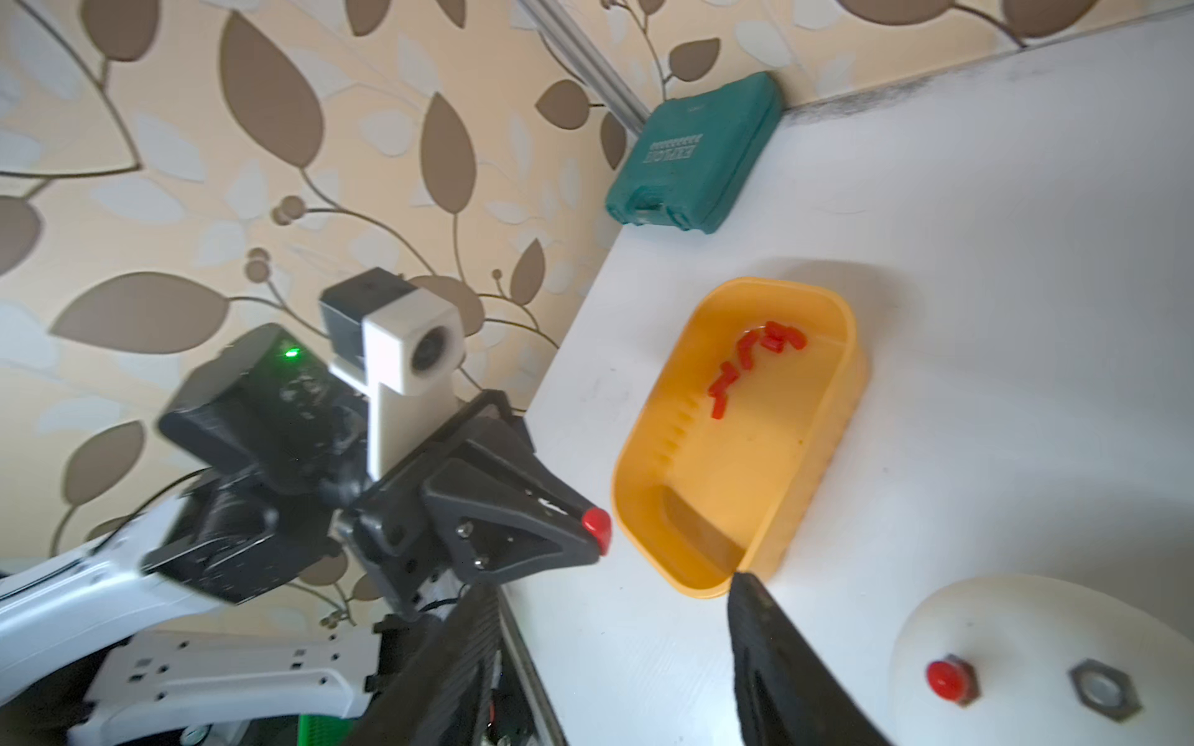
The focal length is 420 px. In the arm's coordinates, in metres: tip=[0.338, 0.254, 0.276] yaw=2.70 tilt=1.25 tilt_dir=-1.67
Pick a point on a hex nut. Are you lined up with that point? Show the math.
Hex nut: at (1102, 689)
Spot straight below the gripper: (926, 665)
Gap right in the image ≈ 0.071 m
Gap up in the image ≈ -0.012 m
Image right, in the arm's axes = (cos(yaw), sin(yaw)) = (cos(2.70), sin(2.70)) = (-0.904, 0.427)
Image up, in the arm's axes = (-sin(yaw), cos(yaw)) = (-0.427, -0.904)
Move = gap right * image right + gap up * image up = 0.071 * (-0.904, 0.427) + (-0.012) * (-0.427, -0.904) = (-0.059, 0.041) m
Target = tip + move = (0.338, 0.254) + (-0.059, 0.041) = (0.279, 0.295) m
Distance to move = sqrt((-0.059)^2 + 0.041^2) = 0.072 m
Lined up (within 0.02 m)? 0.072 >= 0.02, so no
